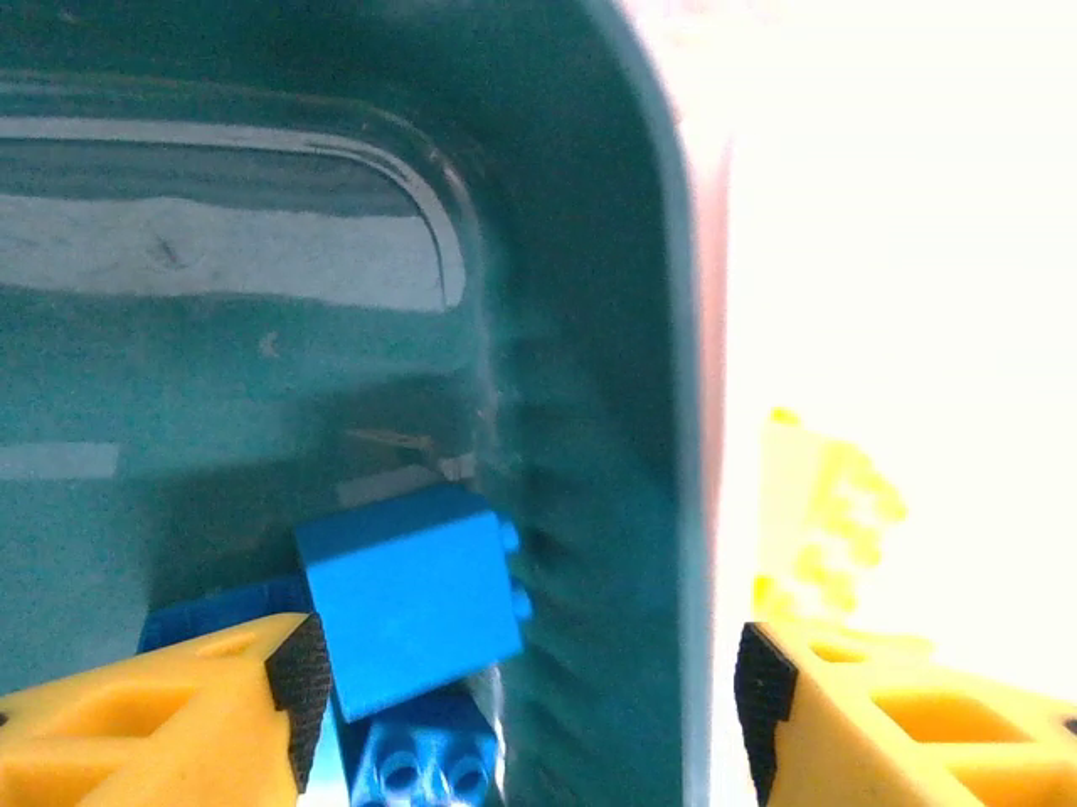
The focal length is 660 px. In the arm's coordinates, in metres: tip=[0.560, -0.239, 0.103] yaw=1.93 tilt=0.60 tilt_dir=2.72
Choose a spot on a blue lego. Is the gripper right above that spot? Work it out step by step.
Blue lego: at (421, 604)
Spot straight below the gripper: (441, 573)
Gap right in the picture: about -0.003 m
Gap up in the picture: about -0.006 m
Picture right, in the arm's axes = (cos(yaw), sin(yaw)) = (cos(1.93), sin(1.93)) = (-0.352, 0.936)
Picture up, in the arm's axes = (-sin(yaw), cos(yaw)) = (-0.936, -0.352)
Move = gap right * picture right + gap up * picture up = -0.003 * (-0.352, 0.936) + (-0.006) * (-0.936, -0.352) = (0.007, -0.001) m
Target = tip + move = (0.560, -0.239) + (0.007, -0.001) = (0.567, -0.240) m
Length of the move = sqrt(0.007^2 + (-0.001)^2) = 0.007 m
Lined up (within 0.02 m)? 0.007 < 0.02, so yes
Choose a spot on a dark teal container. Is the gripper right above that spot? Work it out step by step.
Dark teal container: at (327, 242)
Spot straight below the gripper: (441, 573)
Gap right in the picture: about -0.017 m
Gap up in the picture: about 0.068 m
Picture right, in the arm's axes = (cos(yaw), sin(yaw)) = (cos(1.93), sin(1.93)) = (-0.352, 0.936)
Picture up, in the arm's axes = (-sin(yaw), cos(yaw)) = (-0.936, -0.352)
Move = gap right * picture right + gap up * picture up = -0.017 * (-0.352, 0.936) + 0.068 * (-0.936, -0.352) = (-0.058, -0.040) m
Target = tip + move = (0.560, -0.239) + (-0.058, -0.040) = (0.502, -0.279) m
Length of the move = sqrt((-0.058)^2 + (-0.040)^2) = 0.070 m
Lined up (within 0.02 m)? 0.070 >= 0.02, so no
